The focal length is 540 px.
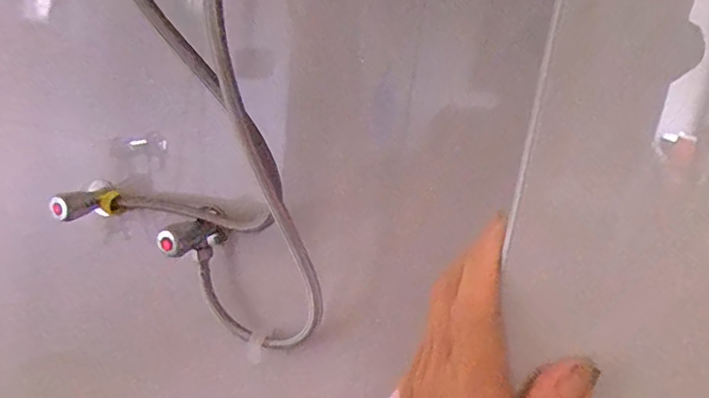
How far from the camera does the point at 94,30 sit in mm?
540

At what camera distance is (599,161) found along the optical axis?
4.010 feet

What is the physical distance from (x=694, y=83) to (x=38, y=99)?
1.563m

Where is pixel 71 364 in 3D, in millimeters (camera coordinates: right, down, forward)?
(-535, 314, 1013)

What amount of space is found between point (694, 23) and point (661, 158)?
0.394m

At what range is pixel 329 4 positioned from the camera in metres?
0.637

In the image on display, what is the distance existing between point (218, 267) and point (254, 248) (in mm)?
69

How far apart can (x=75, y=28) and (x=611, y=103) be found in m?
1.295

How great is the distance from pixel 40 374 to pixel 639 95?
1.539m

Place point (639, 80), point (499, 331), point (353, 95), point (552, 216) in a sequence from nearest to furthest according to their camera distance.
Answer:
point (499, 331), point (353, 95), point (552, 216), point (639, 80)

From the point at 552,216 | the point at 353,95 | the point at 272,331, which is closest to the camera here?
the point at 272,331

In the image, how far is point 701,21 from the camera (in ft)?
4.634

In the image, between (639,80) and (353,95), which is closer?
(353,95)

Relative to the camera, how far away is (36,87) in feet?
2.530

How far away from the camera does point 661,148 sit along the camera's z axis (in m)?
1.319

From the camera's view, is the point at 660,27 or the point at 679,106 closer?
the point at 660,27

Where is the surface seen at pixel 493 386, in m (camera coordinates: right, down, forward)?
(0.056, 0.076, 0.216)

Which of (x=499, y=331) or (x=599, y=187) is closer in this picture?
(x=499, y=331)

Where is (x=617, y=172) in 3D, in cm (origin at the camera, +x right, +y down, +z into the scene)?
(63.3, -6.3, 129.3)

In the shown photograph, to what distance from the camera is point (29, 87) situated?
2.595ft

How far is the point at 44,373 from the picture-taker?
1005 millimetres

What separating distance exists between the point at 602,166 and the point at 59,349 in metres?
1.200

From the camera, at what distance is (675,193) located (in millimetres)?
1247
